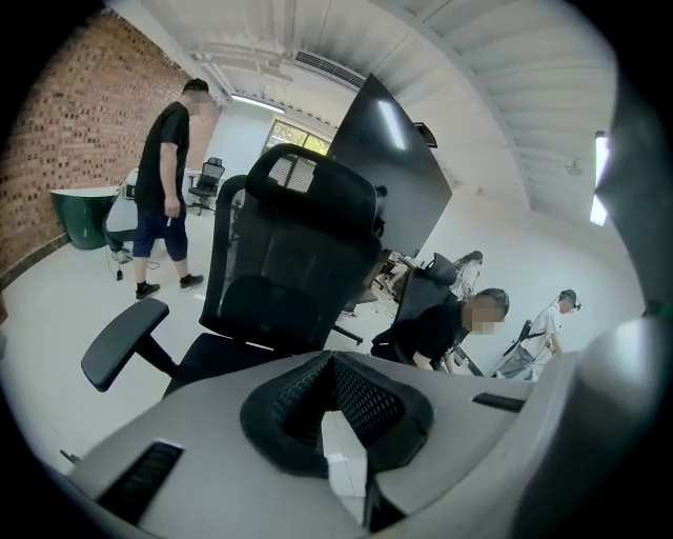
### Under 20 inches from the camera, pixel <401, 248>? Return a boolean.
False

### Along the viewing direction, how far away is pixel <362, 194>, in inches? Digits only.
13.7

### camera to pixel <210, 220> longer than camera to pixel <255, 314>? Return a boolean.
True

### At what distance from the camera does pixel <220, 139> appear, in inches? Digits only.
85.6

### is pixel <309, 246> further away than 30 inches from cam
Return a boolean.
False

